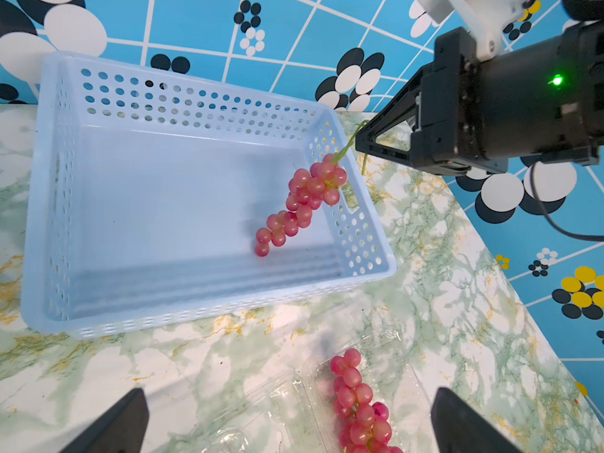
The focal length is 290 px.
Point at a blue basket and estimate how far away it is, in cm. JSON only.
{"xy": [167, 156], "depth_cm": 37.6}
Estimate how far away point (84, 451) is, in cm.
7.2
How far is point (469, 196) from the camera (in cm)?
67.9
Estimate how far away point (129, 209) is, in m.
0.33
